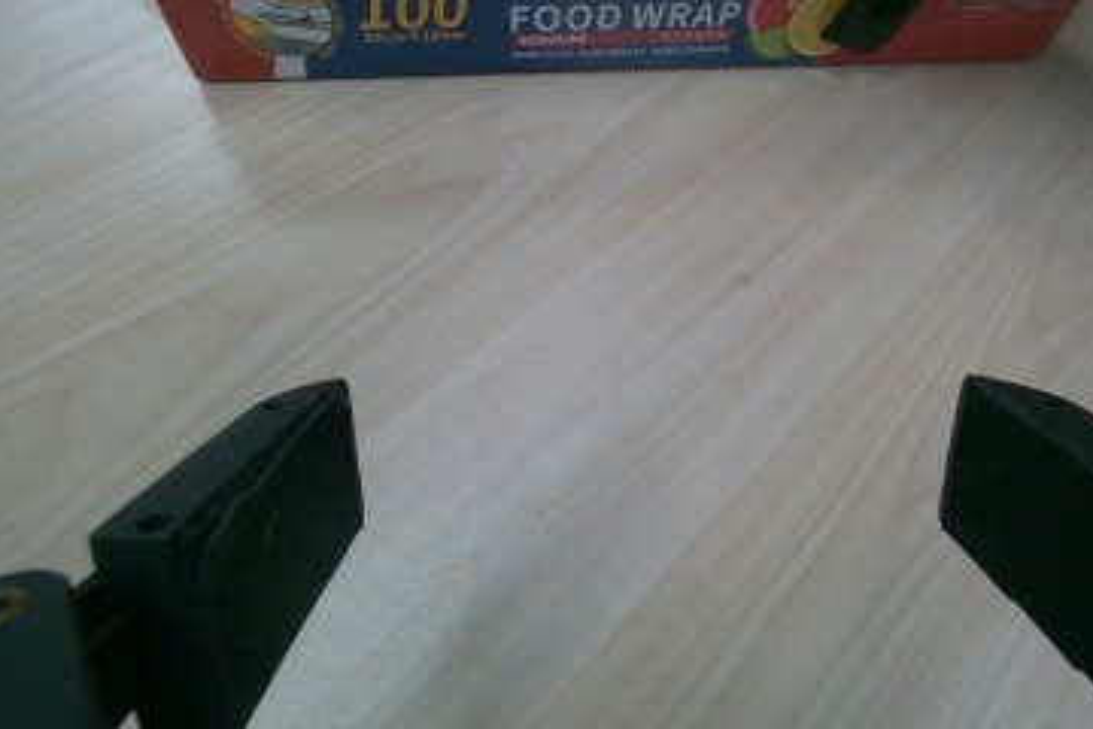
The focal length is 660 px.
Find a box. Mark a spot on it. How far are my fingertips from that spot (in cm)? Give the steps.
Where the fingertips would meet: at (642, 408), depth: about 11.4 cm
Box: at (247, 37), depth: about 21.2 cm
Ahead = object depth - fingertip depth = 21.2 - 11.4 = 9.8 cm
Right of the fingertips: about -11.9 cm
Down from the fingertips: about -11.3 cm
Straight-line distance = sqrt(ahead^2 + right^2 + down^2) = sqrt(9.8^2 + (-11.9)^2 + (-11.3)^2) = 19.1 cm
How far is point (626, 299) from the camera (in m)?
0.20
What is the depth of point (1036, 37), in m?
0.27
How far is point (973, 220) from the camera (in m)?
0.24
